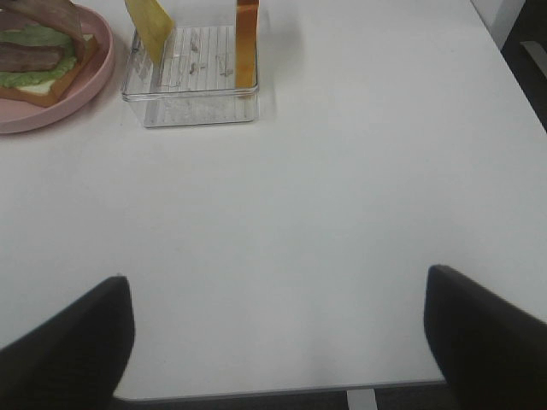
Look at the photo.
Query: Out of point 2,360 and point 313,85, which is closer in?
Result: Point 2,360.
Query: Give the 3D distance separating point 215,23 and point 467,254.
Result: 40.0 centimeters.
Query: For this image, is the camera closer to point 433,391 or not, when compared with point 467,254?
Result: Yep.
